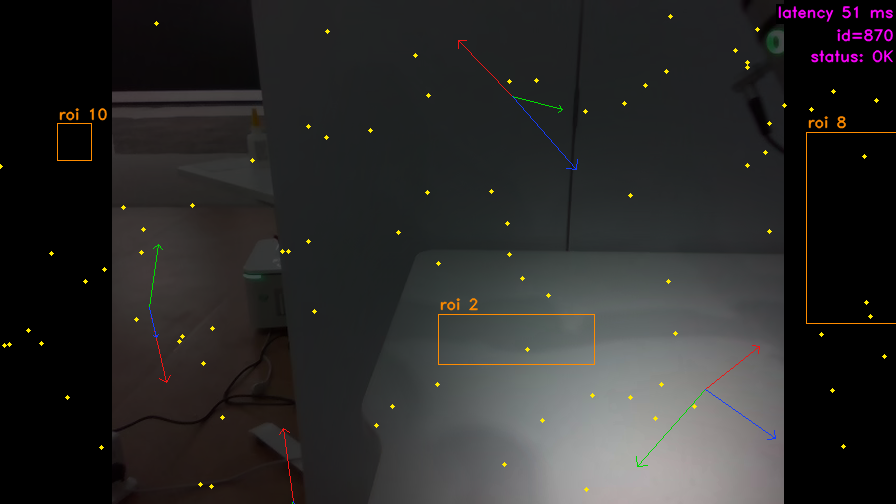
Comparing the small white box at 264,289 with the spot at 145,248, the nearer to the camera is the small white box at 264,289.
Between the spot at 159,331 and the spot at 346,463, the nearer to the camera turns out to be the spot at 346,463.
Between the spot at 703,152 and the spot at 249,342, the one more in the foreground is the spot at 703,152.
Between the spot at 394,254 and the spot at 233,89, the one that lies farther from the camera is the spot at 233,89.
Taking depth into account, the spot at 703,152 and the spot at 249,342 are 179cm apart.
